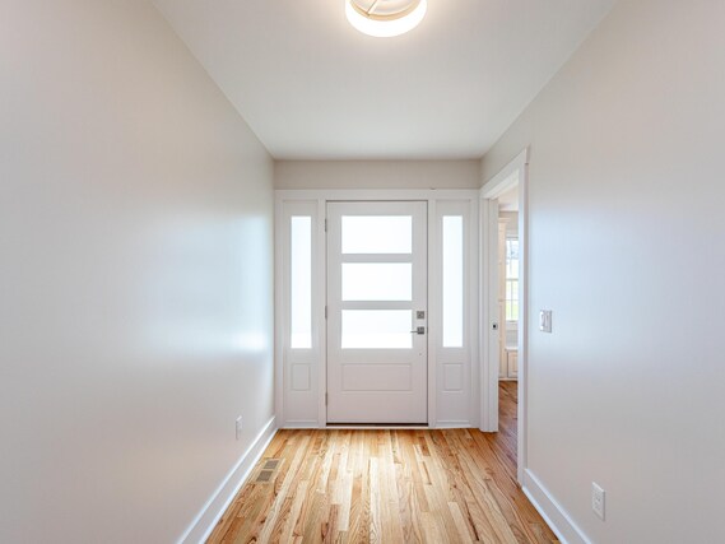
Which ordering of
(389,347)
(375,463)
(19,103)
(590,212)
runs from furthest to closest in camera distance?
(389,347) → (375,463) → (590,212) → (19,103)

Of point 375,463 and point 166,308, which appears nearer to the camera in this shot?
point 166,308

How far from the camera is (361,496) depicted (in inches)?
97.3

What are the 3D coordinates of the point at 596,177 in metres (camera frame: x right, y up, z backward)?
(1.02, 0.41, -1.74)

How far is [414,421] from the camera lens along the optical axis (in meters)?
3.68

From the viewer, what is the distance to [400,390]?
145 inches

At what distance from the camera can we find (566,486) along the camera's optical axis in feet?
6.58

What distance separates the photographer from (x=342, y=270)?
3.70 meters

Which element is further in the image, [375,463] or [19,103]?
[375,463]

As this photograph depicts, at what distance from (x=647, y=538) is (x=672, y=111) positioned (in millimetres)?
1464

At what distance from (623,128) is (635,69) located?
0.20 metres

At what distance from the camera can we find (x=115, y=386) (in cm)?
135

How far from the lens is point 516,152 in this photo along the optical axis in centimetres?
272

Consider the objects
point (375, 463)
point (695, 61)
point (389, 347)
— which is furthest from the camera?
point (389, 347)

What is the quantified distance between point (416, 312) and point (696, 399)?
8.28 feet

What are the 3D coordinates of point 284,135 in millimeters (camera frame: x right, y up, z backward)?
(-590, 1035, -3073)

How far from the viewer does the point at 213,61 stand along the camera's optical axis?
2044 mm

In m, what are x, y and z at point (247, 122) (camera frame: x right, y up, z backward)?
(-0.80, 1.04, -2.83)

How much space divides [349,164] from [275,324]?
1590 mm

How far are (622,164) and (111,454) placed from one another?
6.91 ft

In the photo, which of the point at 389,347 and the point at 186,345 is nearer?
the point at 186,345

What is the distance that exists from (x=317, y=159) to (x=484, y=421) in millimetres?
2769

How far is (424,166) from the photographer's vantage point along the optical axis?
3.68 metres
